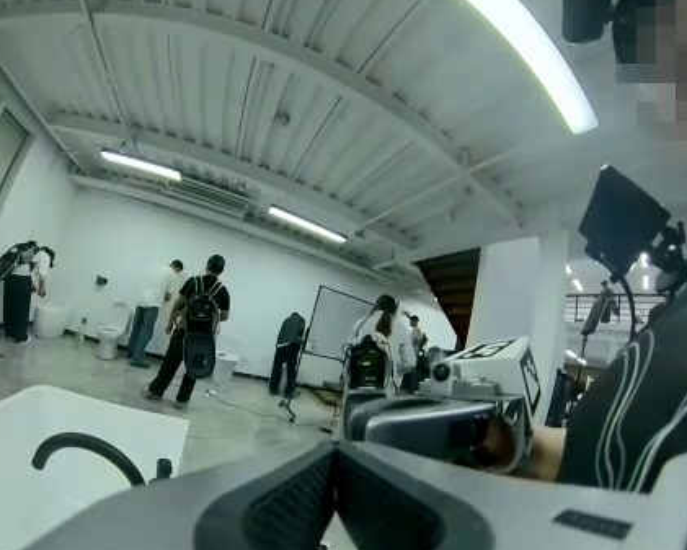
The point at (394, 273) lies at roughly 482.5 centimetres from the camera.
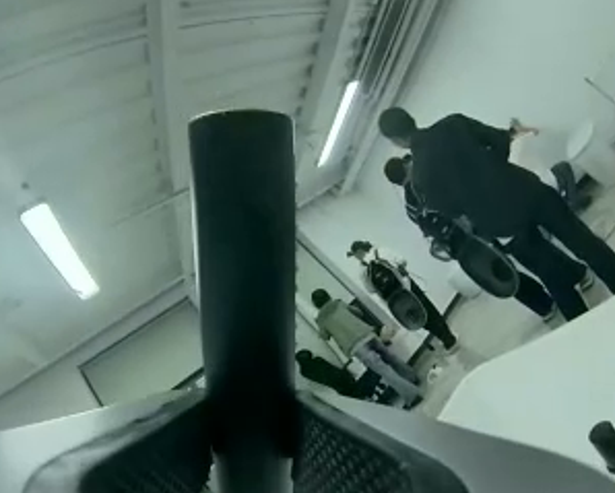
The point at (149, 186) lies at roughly 232.6 centimetres from the camera.
